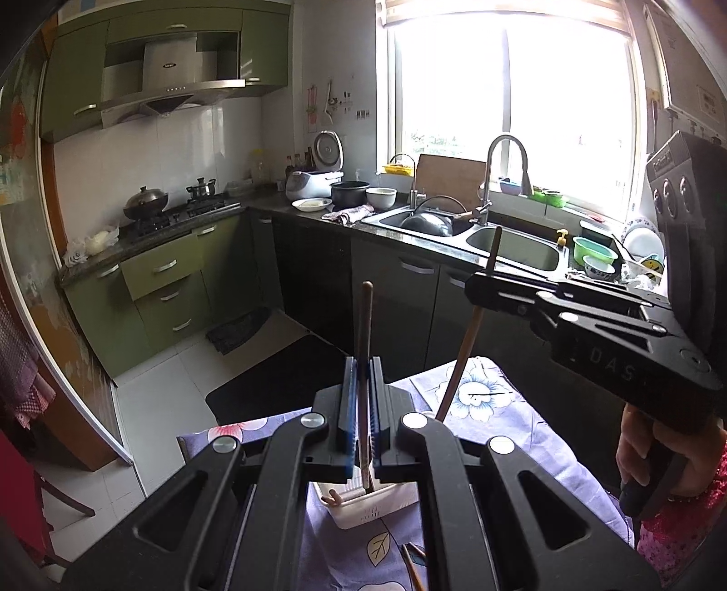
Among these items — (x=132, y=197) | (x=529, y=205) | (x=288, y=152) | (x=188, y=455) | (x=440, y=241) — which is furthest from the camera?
(x=288, y=152)

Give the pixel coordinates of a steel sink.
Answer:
(514, 246)

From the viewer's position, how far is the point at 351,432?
0.077 m

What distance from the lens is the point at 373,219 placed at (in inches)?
45.41

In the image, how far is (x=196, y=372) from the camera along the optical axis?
143.7 centimetres

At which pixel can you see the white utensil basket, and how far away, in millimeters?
(364, 507), 224 millimeters

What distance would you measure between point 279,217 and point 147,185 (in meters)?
1.112

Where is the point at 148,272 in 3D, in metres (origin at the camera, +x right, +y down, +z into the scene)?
(-1.111, -0.133, 1.149)

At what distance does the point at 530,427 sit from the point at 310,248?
117.8cm

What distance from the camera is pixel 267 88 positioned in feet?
5.076

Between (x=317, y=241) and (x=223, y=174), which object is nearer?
(x=317, y=241)

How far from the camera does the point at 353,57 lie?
1.248 metres

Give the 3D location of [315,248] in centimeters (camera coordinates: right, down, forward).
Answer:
(-21.8, -23.4, 130.1)

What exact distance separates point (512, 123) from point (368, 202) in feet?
2.798

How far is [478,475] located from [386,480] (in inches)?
1.06

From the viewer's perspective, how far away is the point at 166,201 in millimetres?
1348

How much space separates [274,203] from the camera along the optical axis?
60.87 inches

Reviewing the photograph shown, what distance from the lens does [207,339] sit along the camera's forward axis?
5.581ft

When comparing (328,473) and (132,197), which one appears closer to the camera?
(328,473)

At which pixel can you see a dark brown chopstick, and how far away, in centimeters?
(364,346), 12.0 centimeters

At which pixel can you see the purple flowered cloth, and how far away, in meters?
(491, 423), 0.417 meters
